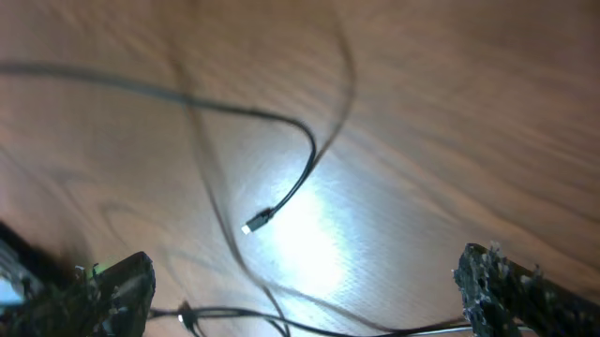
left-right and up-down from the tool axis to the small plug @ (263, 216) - 3.6 cm left and 10.7 cm down.
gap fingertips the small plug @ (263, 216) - 22.5 cm.
